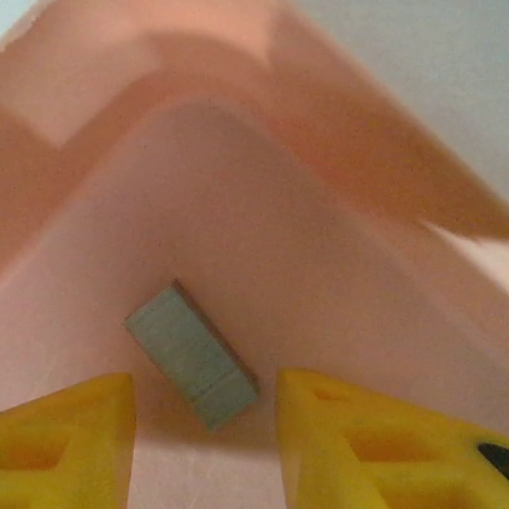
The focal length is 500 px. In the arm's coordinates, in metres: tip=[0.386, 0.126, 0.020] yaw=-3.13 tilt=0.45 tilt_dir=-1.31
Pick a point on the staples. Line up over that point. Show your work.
Staples: pixel (191, 357)
Going straight down, the gripper lands at: (204, 390)
Offset right in the picture ≈ -0.002 m
Offset up in the picture ≈ 0.007 m
Picture right, in the arm's axes = (cos(yaw), sin(yaw)) = (cos(-3.13), sin(-3.13)) = (-1.000, -0.012)
Picture up, in the arm's axes = (-sin(yaw), cos(yaw)) = (0.012, -1.000)
Move = offset right × picture right + offset up × picture up = -0.002 × (-1.000, -0.012) + 0.007 × (0.012, -1.000) = (0.002, -0.007) m
Target = tip + move = (0.386, 0.126) + (0.002, -0.007) = (0.388, 0.119) m
Length of the move = √(0.002² + (-0.007)²) = 0.007 m
Lined up already (within 0.02 m)? 0.007 < 0.02, so yes
